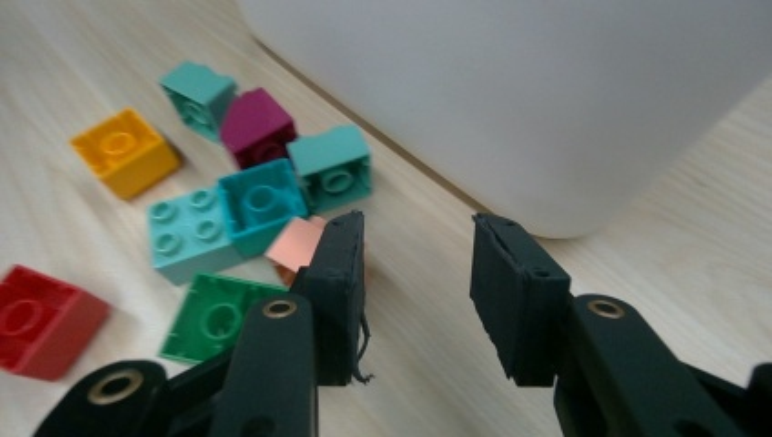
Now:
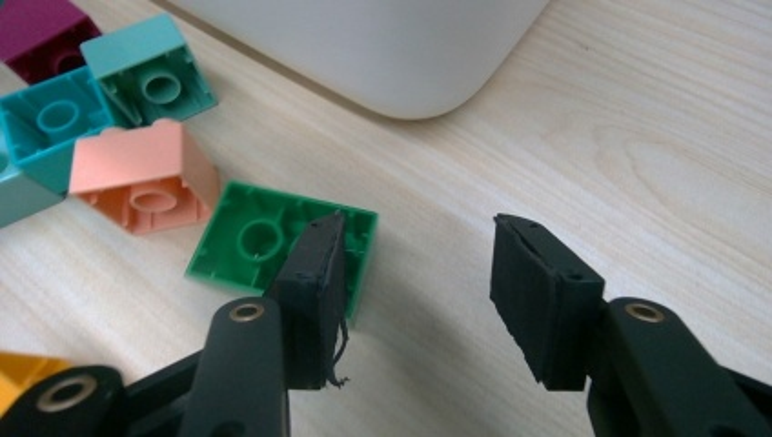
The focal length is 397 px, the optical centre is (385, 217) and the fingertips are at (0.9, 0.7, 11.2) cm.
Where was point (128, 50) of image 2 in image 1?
[325, 154]
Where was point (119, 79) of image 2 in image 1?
[312, 174]
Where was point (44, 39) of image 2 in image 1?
[260, 136]
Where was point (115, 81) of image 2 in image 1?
[311, 176]
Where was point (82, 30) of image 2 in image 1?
[286, 129]
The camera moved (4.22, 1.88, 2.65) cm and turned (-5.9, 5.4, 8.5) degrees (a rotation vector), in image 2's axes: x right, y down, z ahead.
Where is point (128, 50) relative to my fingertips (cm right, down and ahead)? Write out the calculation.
Same point in image 1: (325, 154)
Lens distortion: small
With the camera's turn undone = (325, 154) rotated by (5.9, -5.4, -8.5) degrees = (272, 123)
Parallax in x = 272 - 128 = 144 px
Pixels from centre = 272 - 385 = -113 px
Depth = (focal length * move right - pixels from centre * move ahead) / parallax = (397 * 4.22 - (-113) * 2.65) / 144 = (1675.34 - (-299.45)) / 144 = 1974.79 / 144 = 13.7 cm
Right of the camera = (x - centre x) * depth / focal length = (128 - 385) * 13.7 / 397 = -8.9 cm
Down from the camera = (y - centre y) * depth / focal length = (50 - 217) * 13.7 / 397 = -5.8 cm
From the fingertips = (right, down, depth) - fingertips = (-8.9, -5.8, 13.7) - (0.9, 0.7, 11.2) = (-9.8, -6.5, 2.5) cm
Between the fingers? no
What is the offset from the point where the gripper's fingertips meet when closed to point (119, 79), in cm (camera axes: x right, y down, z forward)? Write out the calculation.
Same point in image 1: (312, 174)
Lens distortion: small
With the camera's turn undone = (312, 174) rotated by (5.9, -5.4, -8.5) degrees = (262, 145)
Parallax in x = 262 - 119 = 143 px
Pixels from centre = 262 - 385 = -123 px
Depth = (focal length * move right - pixels from centre * move ahead) / parallax = (397 * 4.22 - (-123) * 2.65) / 143 = (1675.34 - (-325.95)) / 143 = 2001.29 / 143 = 14.0 cm
Right of the camera: about -9.5 cm
Down from the camera: about -5.0 cm
From the fingertips = (right, down, depth) - fingertips = (-9.5, -5.0, 14.0) - (0.9, 0.7, 11.2) = (-10.4, -5.7, 2.8) cm
Between the fingers? no
